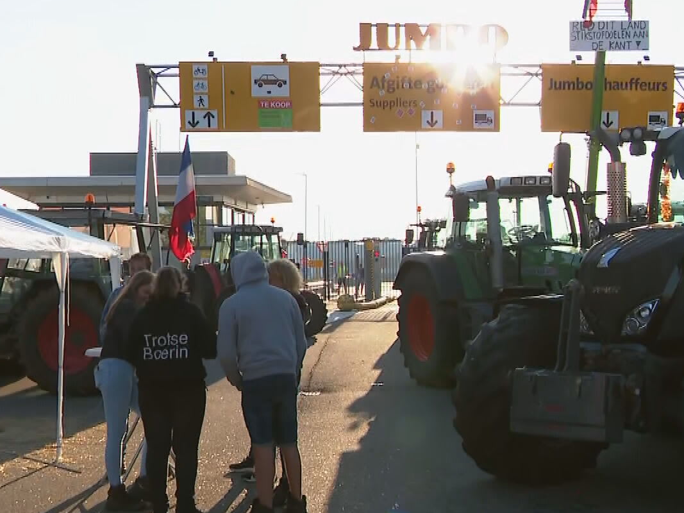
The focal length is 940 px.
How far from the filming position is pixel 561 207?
11.6m

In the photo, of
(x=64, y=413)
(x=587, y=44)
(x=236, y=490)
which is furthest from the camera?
(x=587, y=44)

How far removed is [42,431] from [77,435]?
458 mm

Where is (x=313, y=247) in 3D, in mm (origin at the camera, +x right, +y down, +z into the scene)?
(-1211, -369, 40468)

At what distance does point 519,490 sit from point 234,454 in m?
2.72

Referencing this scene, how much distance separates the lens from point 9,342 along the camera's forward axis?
12.8m

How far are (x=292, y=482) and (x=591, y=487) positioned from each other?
2.11 meters

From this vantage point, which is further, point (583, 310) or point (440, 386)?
point (440, 386)

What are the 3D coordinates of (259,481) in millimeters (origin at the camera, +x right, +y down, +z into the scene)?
(-501, 1384, 5818)

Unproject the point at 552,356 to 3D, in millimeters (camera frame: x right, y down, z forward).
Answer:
(1426, 679, 6236)

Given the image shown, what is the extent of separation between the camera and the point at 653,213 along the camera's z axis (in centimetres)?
731

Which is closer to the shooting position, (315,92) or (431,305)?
(431,305)

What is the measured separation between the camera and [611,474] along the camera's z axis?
679cm

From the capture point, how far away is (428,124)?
20.4 metres

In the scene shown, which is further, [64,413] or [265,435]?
[64,413]

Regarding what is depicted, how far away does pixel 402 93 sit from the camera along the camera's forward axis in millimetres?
20221

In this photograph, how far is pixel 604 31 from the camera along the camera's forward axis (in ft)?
62.3

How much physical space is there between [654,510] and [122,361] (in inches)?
147

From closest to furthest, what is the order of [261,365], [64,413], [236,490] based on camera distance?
[261,365]
[236,490]
[64,413]

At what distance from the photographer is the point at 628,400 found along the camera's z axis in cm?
545

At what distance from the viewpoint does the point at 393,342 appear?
687 inches

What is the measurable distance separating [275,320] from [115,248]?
14.2 feet

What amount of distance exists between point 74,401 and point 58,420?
293 cm
